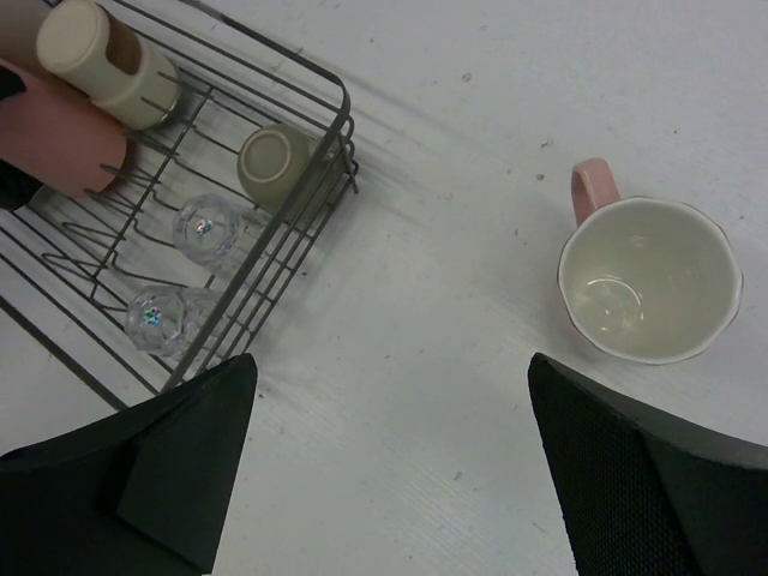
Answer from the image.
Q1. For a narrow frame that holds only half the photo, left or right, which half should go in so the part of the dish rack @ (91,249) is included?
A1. left

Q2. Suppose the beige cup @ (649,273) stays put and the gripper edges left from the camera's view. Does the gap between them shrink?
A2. no

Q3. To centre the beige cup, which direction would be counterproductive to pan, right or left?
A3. left

